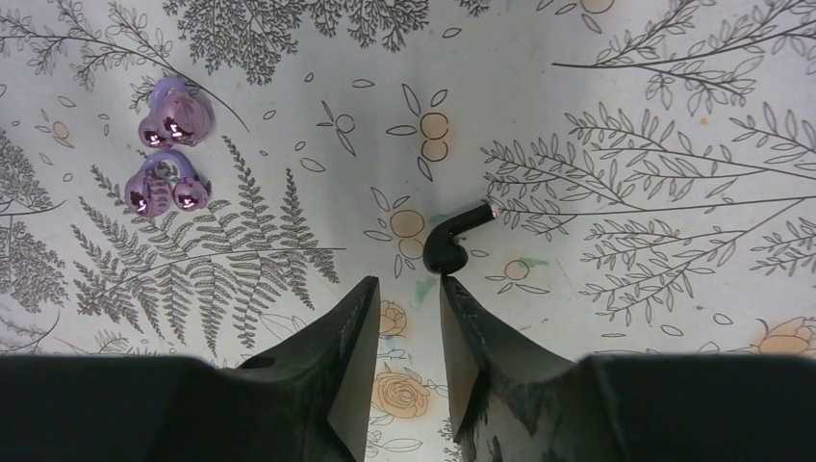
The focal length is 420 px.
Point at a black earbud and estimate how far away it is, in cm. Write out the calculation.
Location: (446, 254)
Endpoints: (432, 273), (473, 208)
Size in pixels = √((473 - 432)² + (273 - 208)²) = 77 px
Real size ≈ 2.8 cm
Depth = focal length × real size / size in pixels = 420 × 2.8 / 77 = 15.3 cm
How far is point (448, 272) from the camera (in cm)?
15.4
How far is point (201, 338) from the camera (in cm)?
20.4
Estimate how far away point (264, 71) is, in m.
0.146
